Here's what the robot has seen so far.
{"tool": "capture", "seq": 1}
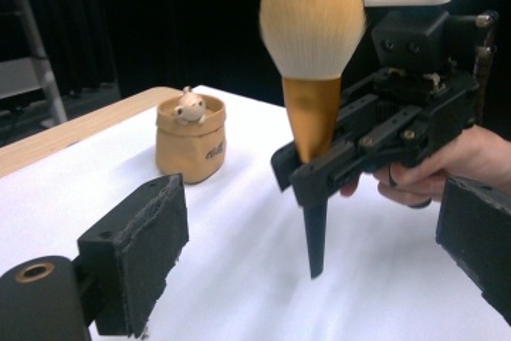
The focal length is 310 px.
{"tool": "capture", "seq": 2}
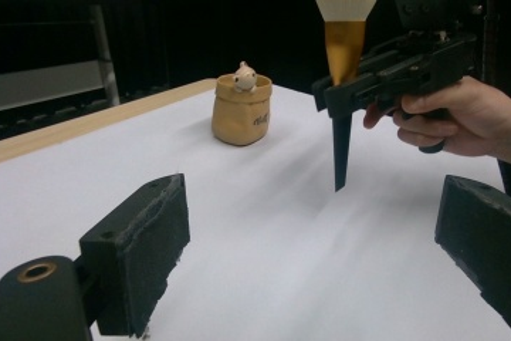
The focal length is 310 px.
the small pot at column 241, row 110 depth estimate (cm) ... 39
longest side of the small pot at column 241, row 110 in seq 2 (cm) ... 10
